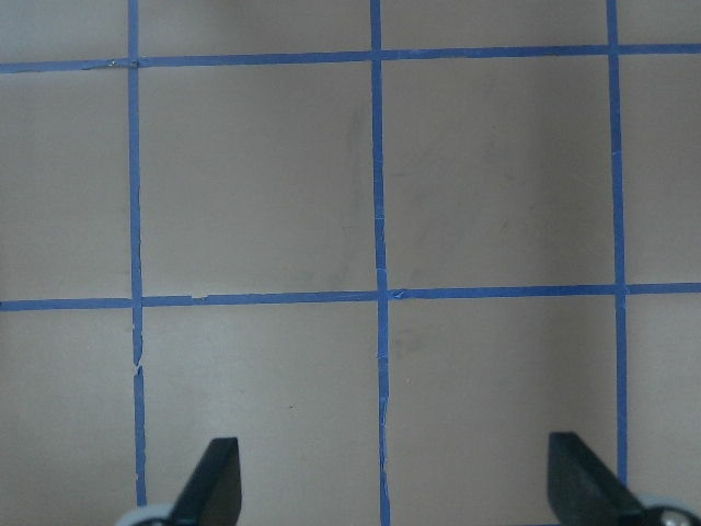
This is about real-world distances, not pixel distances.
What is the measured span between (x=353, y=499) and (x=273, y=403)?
12.4 cm

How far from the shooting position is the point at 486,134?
0.504 meters

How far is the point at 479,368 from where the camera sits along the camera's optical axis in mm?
507

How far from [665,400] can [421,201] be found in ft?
1.035

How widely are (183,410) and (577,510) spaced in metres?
0.450

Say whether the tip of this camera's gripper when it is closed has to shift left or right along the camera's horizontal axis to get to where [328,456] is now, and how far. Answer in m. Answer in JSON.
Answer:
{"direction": "left", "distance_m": 0.036}

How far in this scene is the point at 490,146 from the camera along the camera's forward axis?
1.655 feet

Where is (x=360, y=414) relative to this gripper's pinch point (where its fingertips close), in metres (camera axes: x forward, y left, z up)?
(0.347, 0.003, -0.092)

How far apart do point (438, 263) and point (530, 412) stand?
175 millimetres

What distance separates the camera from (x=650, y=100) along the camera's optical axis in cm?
50.4

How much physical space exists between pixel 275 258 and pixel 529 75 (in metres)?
0.311

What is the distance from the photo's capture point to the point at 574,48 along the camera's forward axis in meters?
0.504

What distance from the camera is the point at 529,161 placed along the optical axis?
50.5 cm

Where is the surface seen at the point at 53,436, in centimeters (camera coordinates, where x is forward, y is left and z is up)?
(50.6, 29.9, -17.2)

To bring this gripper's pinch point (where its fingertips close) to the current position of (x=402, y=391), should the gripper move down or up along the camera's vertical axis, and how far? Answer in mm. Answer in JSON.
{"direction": "down", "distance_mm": 69}

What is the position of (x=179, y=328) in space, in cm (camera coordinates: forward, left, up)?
(50.6, 17.2, -6.3)

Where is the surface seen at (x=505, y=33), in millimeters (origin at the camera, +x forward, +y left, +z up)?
(504, -152, 229)

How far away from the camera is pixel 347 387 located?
1.663 feet

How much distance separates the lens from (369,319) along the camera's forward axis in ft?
1.661

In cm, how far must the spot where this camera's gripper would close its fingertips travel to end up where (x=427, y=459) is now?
37.8

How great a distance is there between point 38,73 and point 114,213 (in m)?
0.158

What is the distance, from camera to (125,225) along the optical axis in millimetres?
505
